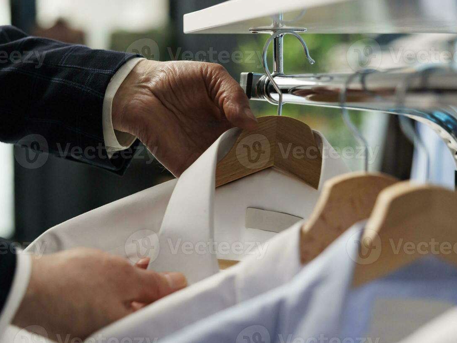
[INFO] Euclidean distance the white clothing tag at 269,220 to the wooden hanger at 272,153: 7.9 cm
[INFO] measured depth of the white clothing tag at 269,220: 96.0 cm
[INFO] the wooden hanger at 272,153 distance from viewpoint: 95.6 cm
